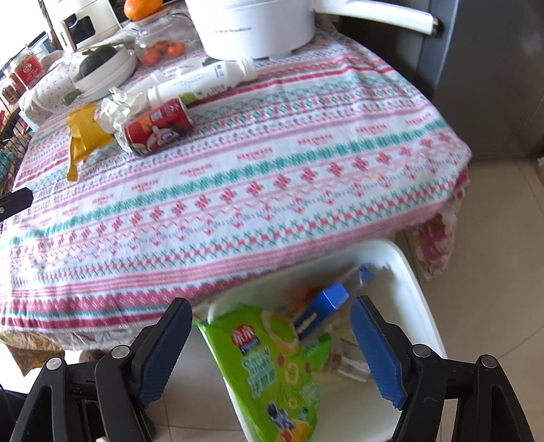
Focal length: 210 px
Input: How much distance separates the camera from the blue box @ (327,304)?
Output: Roughly 23.9 centimetres.
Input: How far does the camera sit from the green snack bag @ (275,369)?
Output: I'd say 21.8 centimetres.
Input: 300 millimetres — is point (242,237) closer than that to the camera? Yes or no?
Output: Yes
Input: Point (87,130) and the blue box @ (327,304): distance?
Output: That's roughly 39.5 centimetres.
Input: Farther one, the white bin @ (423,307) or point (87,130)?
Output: Point (87,130) is farther.
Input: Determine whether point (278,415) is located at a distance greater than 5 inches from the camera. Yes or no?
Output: Yes
